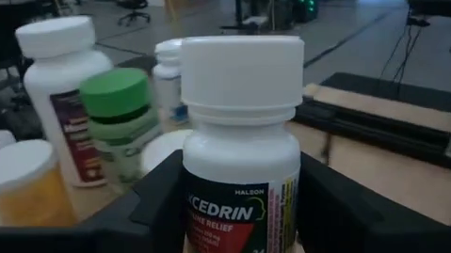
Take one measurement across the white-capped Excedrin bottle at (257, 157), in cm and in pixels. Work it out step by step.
Actual span ≈ 3.2 cm
Endpoints: (183, 157), (299, 157)
Span in the image = 299 - 183 = 116 px
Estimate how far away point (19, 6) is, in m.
2.443
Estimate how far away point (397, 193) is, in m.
0.407
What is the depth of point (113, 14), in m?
5.929
